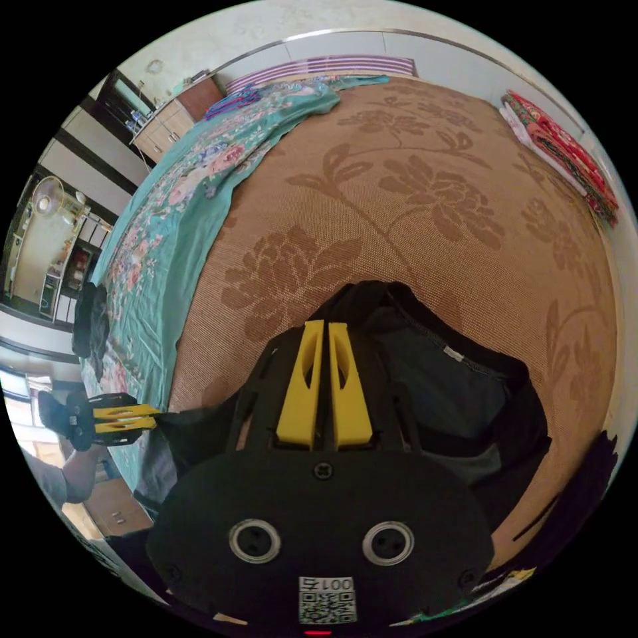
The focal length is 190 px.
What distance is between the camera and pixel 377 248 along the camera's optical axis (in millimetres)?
222

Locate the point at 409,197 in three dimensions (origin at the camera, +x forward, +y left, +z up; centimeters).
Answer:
(22.4, -13.4, 19.4)

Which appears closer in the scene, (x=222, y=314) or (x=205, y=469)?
(x=205, y=469)

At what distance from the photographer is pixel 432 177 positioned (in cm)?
22.0

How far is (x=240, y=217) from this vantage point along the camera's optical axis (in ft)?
0.920

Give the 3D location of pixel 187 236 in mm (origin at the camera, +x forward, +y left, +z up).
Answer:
(288, 263, 175)

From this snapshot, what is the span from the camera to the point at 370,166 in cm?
24.8

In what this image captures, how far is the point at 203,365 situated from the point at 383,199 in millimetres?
369

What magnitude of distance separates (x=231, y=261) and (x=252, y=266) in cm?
4.4

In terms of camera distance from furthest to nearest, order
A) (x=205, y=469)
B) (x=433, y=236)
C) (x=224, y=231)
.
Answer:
(x=224, y=231)
(x=433, y=236)
(x=205, y=469)

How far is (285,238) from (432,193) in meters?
0.243

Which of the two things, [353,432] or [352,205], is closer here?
[353,432]

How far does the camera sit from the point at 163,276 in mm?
301

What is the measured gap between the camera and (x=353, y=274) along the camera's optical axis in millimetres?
224

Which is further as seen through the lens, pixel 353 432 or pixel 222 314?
pixel 222 314

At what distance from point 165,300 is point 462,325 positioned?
46.9 centimetres

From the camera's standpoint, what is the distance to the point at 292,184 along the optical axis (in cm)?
27.0

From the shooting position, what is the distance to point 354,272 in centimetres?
22.4

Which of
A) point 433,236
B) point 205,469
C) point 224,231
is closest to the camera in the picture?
point 205,469

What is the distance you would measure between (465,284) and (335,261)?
0.170 m

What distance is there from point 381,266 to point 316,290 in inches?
3.46

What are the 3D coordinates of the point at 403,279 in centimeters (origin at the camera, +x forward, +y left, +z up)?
(20.9, -10.0, 5.6)

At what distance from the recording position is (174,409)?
0.821 feet
